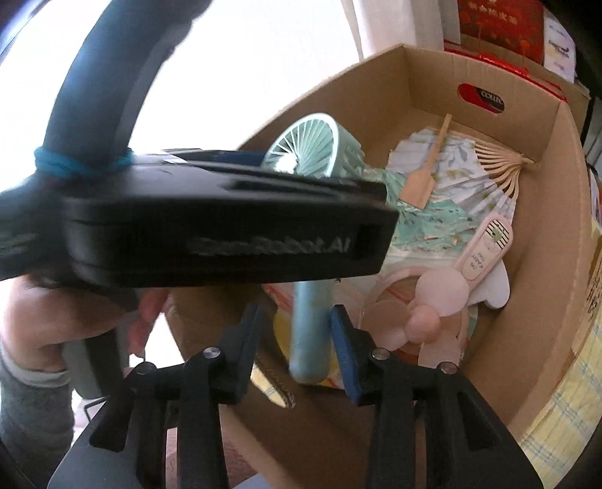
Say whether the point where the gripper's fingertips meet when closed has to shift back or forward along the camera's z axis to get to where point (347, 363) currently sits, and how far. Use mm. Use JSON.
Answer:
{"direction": "back", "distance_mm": 49}

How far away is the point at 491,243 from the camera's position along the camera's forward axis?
0.125m

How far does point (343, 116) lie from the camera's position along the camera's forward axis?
0.674ft

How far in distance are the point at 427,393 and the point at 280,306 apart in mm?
138

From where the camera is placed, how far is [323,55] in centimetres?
23.4

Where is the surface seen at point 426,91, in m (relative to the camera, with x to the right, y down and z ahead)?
(0.182, -0.220, 0.227)

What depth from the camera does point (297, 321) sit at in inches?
4.71

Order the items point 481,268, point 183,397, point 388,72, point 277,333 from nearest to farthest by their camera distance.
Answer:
point 183,397 → point 481,268 → point 277,333 → point 388,72

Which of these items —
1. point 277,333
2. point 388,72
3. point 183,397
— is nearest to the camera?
point 183,397

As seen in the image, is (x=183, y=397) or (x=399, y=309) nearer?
(x=183, y=397)

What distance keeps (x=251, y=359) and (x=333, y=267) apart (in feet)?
0.192

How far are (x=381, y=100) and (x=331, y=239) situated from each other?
0.874 feet

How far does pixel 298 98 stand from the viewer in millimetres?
172

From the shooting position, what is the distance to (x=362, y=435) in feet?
0.415

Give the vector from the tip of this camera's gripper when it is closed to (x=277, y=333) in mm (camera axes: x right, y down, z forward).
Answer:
(-16, 31, 48)

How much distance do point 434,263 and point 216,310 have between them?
0.543 ft

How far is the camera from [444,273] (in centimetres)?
11.8

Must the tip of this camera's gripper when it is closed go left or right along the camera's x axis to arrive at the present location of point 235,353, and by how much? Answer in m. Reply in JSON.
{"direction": "left", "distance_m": 0.025}

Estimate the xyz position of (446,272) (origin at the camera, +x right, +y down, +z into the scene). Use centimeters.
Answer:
(9.1, 1.4, 11.8)

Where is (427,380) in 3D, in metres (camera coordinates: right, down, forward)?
(0.049, 0.049, 0.066)

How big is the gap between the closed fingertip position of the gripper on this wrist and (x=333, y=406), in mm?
88

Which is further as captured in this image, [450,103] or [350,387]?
[450,103]

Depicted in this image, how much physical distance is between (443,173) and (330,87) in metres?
0.140

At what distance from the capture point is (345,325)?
10.0 centimetres

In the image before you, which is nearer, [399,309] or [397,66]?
[399,309]

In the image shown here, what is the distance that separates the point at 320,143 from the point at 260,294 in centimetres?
14.7

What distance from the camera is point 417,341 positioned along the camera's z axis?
10.9 cm
